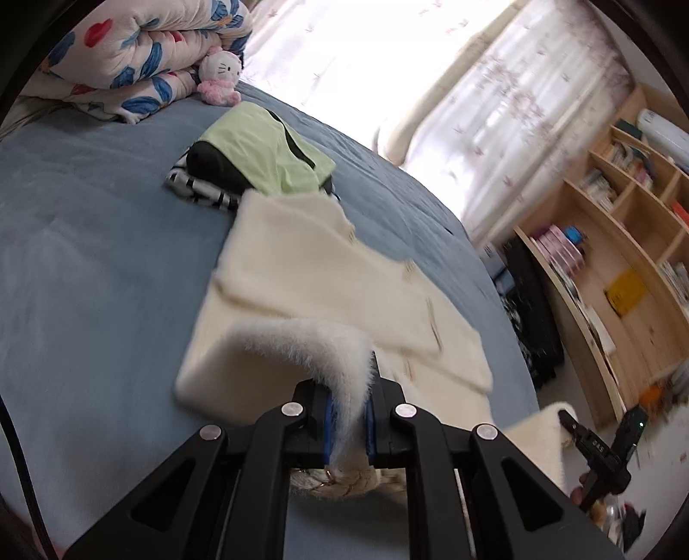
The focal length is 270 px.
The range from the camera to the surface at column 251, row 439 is 66 mm.
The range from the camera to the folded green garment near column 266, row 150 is 421 mm.
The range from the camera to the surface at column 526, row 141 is 1058 mm.
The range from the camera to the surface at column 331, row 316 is 362 mm.
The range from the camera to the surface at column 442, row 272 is 759 mm.
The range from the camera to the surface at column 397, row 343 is 409 mm.
